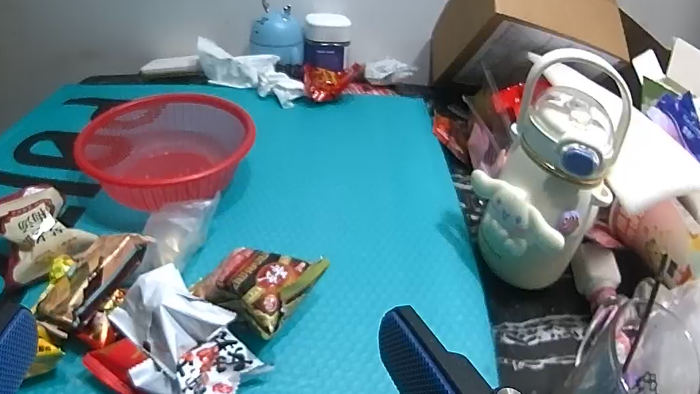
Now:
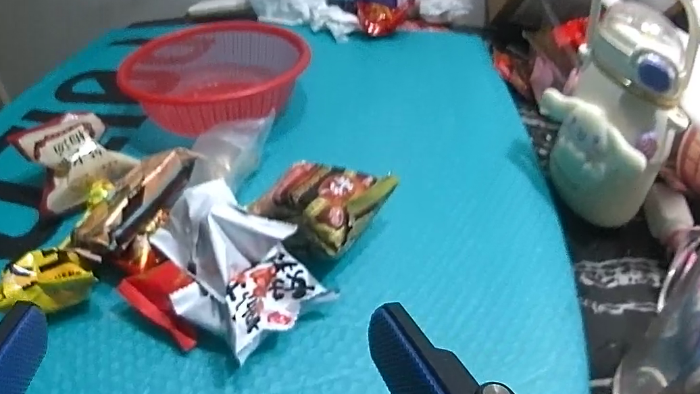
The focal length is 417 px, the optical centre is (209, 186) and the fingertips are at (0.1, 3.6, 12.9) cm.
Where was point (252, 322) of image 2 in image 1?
[199, 392]
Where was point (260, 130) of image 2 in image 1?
[206, 210]
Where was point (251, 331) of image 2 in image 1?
out of view
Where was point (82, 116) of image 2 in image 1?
[42, 189]
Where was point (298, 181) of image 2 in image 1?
[238, 268]
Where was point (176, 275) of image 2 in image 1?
[133, 351]
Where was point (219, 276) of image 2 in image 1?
[170, 355]
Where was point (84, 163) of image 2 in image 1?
[46, 240]
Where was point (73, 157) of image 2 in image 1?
[36, 234]
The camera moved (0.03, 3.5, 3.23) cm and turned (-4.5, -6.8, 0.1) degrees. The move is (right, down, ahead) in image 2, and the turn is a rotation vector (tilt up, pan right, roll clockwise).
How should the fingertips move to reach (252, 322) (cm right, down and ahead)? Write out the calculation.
Match in image 1: (199, 392)
Lens distortion: too large to triangulate
Depth: about 19.3 cm
Right of the camera: about 2.1 cm
Down from the camera: about 6.6 cm
From the fingertips = (right, down, depth) - fingertips = (2.1, 6.6, 19.3) - (0.1, 3.6, 12.9) = (2.0, 3.0, 6.4) cm
If I closed now, would that point be between the fingertips? no
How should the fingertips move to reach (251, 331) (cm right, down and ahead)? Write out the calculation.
Match in image 1: out of view, so can't triangulate
Depth: about 19.2 cm
Right of the camera: about 2.0 cm
Down from the camera: about 7.0 cm
From the fingertips = (right, down, depth) - fingertips = (2.0, 7.0, 19.2) - (0.1, 3.6, 12.9) = (1.9, 3.4, 6.3) cm
If I closed now, would that point be between the fingertips? no
